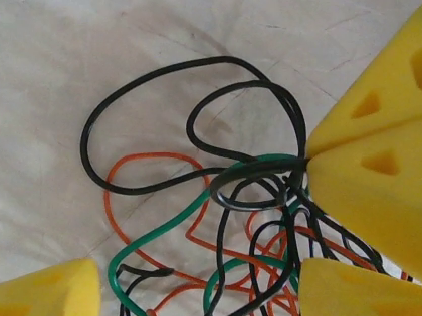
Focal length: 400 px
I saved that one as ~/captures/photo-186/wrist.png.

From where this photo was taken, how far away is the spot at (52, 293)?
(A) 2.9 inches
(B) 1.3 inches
(A)
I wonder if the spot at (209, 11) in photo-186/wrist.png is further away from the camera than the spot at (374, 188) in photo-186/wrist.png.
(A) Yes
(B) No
(A)
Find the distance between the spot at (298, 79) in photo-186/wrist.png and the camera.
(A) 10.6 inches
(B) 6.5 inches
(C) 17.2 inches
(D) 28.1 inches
(B)
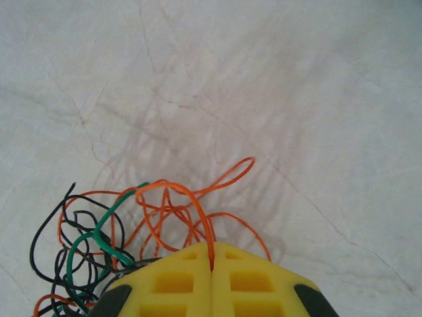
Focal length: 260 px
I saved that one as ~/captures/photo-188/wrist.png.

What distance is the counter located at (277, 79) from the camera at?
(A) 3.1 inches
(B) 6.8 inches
(B)
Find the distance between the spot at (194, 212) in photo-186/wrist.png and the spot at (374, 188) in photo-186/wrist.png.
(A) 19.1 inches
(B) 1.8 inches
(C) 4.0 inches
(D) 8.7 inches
(C)
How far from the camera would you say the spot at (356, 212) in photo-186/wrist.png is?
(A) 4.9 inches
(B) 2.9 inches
(B)
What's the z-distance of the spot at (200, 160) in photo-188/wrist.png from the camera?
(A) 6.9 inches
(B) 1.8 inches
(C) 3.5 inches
(A)
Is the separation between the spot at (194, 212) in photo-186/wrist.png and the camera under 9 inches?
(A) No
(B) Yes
(B)
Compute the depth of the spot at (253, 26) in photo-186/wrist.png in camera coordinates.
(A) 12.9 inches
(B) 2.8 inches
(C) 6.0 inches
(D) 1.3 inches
(C)
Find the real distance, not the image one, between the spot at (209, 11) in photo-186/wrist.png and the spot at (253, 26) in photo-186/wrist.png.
0.8 inches.
